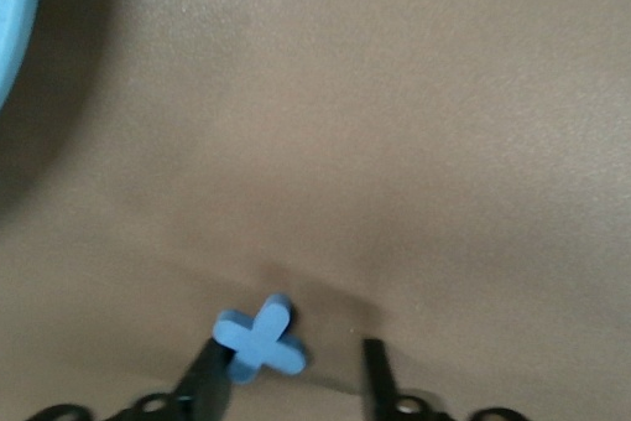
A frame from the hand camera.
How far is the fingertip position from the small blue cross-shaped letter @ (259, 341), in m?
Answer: 0.030
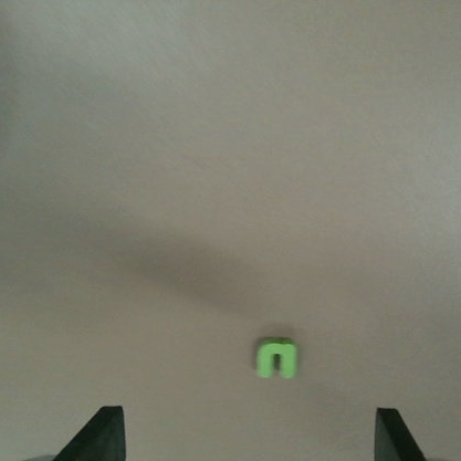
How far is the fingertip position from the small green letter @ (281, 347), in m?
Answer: 0.105
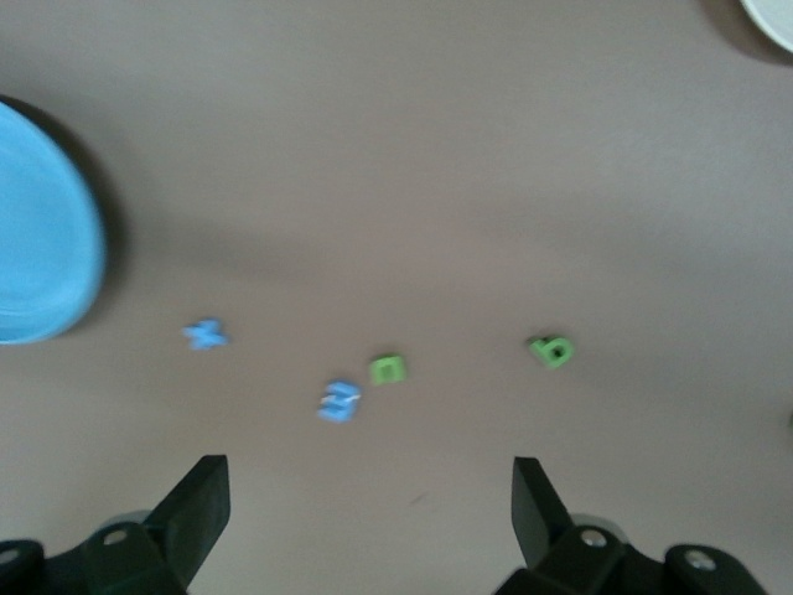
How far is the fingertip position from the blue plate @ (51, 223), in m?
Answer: 0.359
